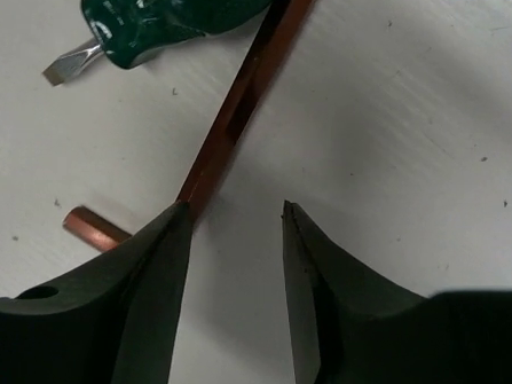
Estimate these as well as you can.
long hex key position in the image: (x=266, y=54)
